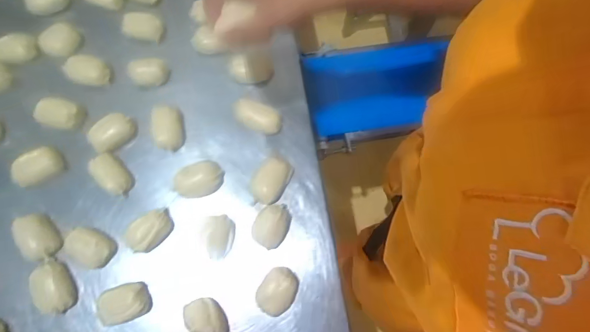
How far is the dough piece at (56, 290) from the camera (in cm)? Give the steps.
Endpoints: (52, 258), (52, 314)
Actual size ≈ 7.1 cm
Apparent size = 314 - 258 = 56 px
Focal length ≈ 370 px
Depth = focal length · actual size / apparent size = 370 · 7.1 / 56 = 46.9 cm
